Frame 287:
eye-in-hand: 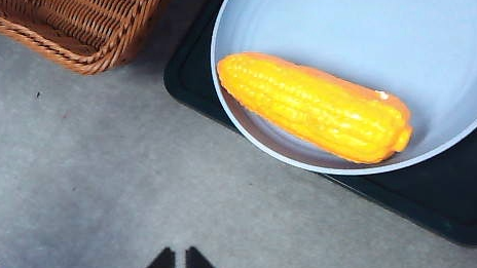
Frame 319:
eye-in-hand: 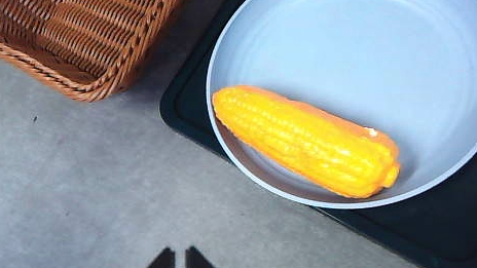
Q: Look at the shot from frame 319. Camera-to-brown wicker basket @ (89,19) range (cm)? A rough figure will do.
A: 46 centimetres
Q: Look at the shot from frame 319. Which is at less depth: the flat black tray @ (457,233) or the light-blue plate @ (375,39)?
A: the flat black tray
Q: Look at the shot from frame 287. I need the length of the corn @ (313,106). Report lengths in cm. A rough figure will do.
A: 13 centimetres
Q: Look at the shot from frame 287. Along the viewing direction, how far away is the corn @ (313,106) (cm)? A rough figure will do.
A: 29 centimetres
